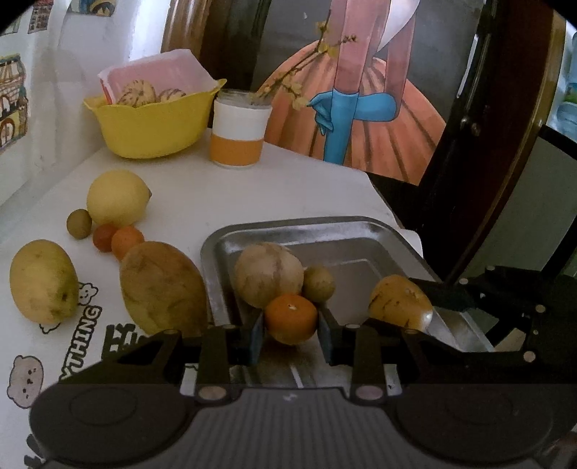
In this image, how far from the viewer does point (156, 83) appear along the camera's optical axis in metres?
0.273

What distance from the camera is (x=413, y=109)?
0.631 metres

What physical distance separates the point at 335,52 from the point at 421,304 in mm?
343

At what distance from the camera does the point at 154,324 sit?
0.125m

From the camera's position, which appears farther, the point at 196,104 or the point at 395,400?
the point at 196,104

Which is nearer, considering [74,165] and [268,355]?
[268,355]

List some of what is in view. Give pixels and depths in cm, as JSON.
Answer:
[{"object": "yellow bowl", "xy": [155, 122], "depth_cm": 26.8}, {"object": "cup", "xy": [238, 133], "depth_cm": 32.5}, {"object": "striped melon", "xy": [268, 274], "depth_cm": 16.7}, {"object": "small brown ball", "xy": [78, 224], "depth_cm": 18.1}, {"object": "metal tray", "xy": [360, 230], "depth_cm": 28.0}, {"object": "tangerine", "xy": [291, 318], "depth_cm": 13.6}]

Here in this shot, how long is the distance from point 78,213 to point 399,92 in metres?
0.759

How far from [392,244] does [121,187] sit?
0.267 metres

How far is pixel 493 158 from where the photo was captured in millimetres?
588

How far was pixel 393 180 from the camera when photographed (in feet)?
2.570

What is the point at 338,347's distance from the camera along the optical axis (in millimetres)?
102

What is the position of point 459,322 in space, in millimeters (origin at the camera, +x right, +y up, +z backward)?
(148, -63, -194)

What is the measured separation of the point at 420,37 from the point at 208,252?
2.529 ft

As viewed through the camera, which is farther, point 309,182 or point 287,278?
point 309,182

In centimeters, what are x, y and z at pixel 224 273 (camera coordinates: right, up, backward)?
(-4.9, -1.7, -19.7)

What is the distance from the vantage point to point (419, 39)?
49.2 centimetres

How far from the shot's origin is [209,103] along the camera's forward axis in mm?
311
